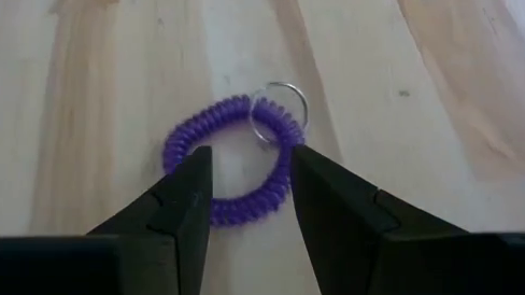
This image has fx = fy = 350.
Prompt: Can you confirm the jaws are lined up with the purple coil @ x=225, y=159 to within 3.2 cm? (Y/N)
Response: Y

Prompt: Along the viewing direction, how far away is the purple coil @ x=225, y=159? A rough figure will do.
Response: 14 cm

